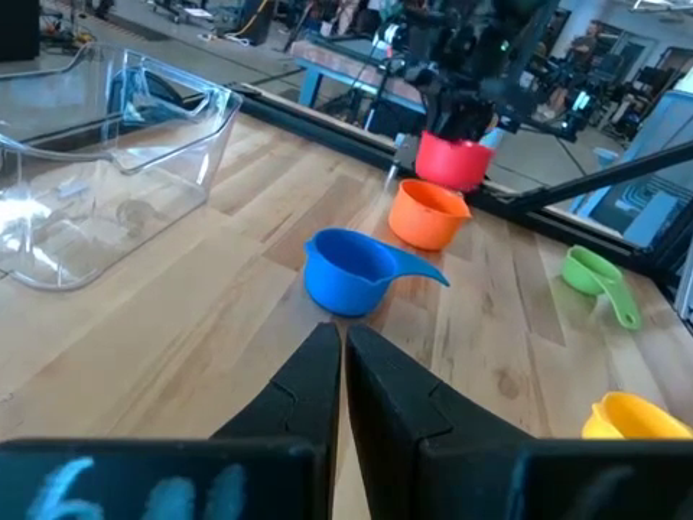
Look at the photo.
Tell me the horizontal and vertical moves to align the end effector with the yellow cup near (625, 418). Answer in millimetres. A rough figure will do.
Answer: right by 227 mm, then down by 168 mm
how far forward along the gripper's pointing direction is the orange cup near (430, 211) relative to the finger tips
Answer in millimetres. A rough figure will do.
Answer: 397 mm
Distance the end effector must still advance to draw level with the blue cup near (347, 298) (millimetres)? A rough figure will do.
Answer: 248 mm
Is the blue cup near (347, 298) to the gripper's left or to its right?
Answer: right
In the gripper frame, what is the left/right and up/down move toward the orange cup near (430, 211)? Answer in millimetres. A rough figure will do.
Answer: right by 126 mm, then down by 64 mm
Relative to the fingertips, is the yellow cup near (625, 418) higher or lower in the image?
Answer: lower
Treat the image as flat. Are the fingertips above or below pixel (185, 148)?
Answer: below
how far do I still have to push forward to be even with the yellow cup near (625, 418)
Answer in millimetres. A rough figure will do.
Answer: 186 mm
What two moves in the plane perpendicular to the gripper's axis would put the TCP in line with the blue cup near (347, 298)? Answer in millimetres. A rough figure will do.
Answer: right by 24 mm, then down by 99 mm
